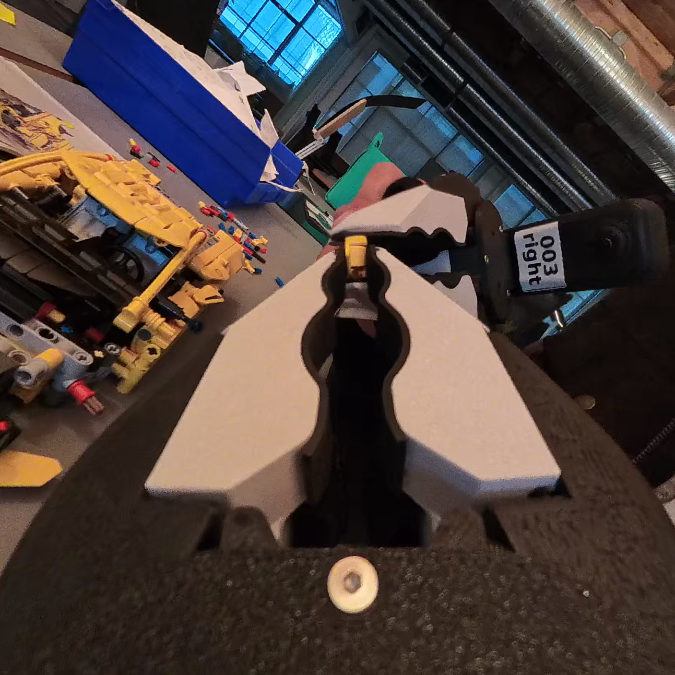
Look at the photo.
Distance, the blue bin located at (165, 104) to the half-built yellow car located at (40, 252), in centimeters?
~42.2 cm
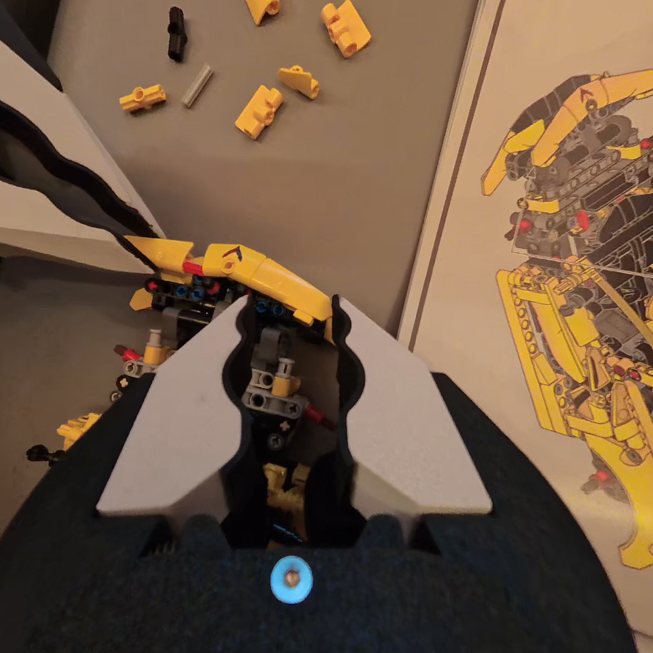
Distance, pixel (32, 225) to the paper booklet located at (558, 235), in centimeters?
~20.5 cm
